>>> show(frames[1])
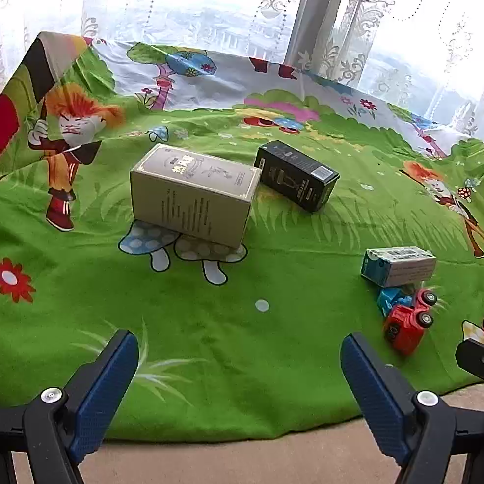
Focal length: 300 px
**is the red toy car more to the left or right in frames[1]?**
Right.

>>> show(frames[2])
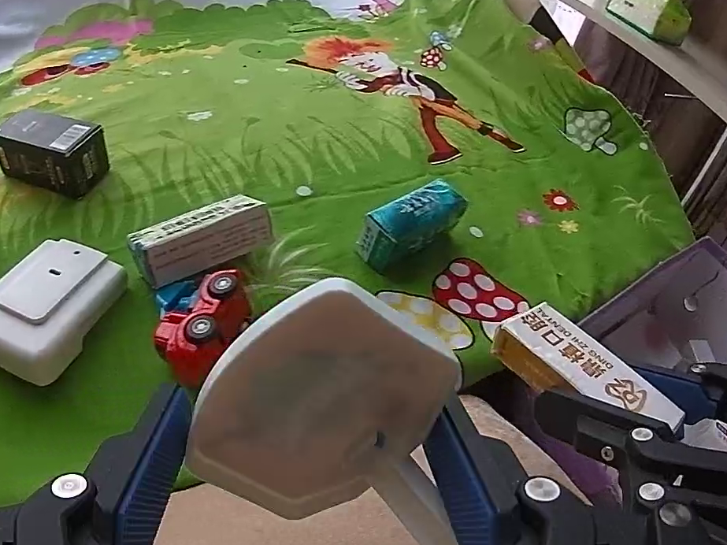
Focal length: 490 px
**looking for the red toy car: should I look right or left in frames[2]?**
Left.

